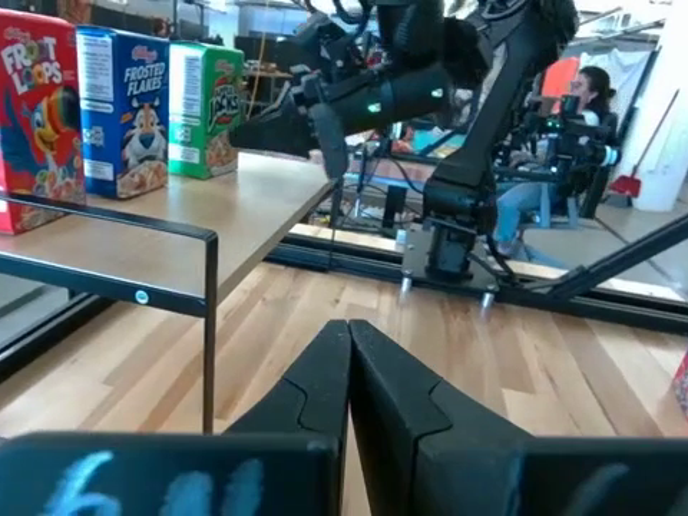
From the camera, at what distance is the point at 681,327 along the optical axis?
0.61m

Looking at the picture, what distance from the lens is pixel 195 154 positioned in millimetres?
439

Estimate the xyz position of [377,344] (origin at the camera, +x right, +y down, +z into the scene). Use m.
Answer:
(0.006, 0.017, 0.090)

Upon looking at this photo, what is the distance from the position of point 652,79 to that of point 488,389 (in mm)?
5264

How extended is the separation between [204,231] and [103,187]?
0.571 ft

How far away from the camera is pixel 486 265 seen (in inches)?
25.98

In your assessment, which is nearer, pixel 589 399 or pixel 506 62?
pixel 589 399

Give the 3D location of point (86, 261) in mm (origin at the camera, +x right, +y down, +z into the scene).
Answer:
(-142, 2, 245)

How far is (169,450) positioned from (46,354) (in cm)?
44.4

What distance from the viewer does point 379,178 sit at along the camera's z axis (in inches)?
65.57

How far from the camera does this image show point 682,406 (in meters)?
0.46

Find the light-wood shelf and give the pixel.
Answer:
(134, 230)

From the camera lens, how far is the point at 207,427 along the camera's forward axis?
0.841 ft

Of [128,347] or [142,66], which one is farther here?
[128,347]

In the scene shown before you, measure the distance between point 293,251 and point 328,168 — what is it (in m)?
0.29

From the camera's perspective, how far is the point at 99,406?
346mm

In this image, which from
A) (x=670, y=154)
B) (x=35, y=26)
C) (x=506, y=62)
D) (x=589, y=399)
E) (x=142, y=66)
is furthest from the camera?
(x=670, y=154)

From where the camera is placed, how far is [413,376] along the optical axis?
0.251ft
